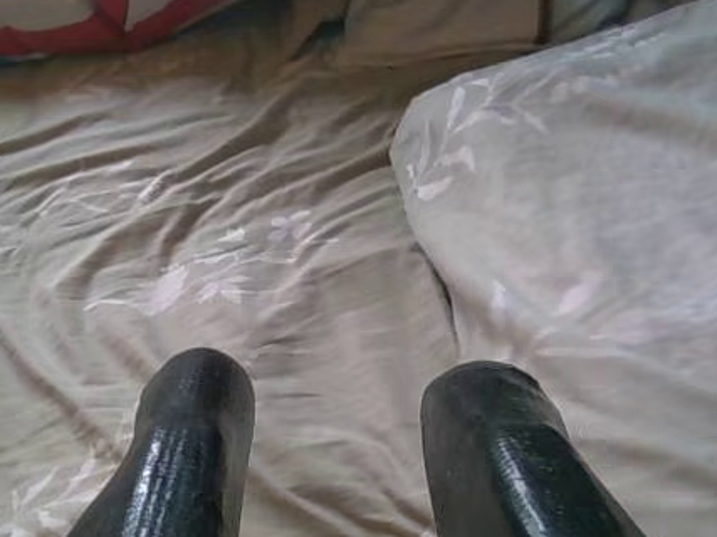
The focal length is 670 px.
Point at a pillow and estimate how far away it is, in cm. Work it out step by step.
Pixel: (420, 7)
Edge pixels: (350, 10), (625, 10)
Size in the image = 625 − 350 = 275 px
Physical size ≈ 28.0 cm
Distance = focal length × physical size / size in the image = 670 × 28.0 / 275 = 68.2 cm
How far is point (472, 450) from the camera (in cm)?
7.9
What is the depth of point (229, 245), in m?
0.641
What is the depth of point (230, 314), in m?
0.583
